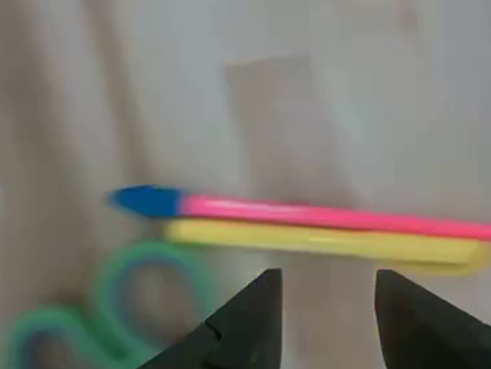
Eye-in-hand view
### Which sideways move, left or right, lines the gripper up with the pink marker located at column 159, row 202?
left

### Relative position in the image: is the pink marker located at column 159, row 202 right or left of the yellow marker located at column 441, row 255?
left

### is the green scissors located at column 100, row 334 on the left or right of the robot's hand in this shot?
left

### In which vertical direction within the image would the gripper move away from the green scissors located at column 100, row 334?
up

